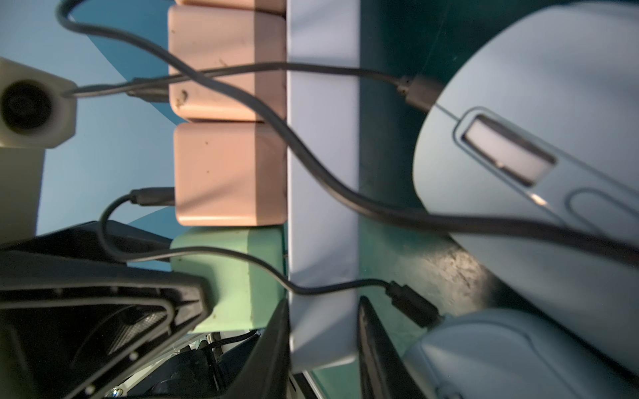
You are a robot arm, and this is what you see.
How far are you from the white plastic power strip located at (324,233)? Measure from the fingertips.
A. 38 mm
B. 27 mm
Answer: A
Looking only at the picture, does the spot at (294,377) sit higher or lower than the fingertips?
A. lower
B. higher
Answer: A
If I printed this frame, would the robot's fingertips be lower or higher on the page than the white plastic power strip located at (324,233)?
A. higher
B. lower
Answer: B
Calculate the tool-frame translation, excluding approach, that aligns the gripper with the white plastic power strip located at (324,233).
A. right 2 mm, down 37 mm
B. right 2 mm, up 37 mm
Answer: B
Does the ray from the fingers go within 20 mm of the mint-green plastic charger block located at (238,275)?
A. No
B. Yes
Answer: A
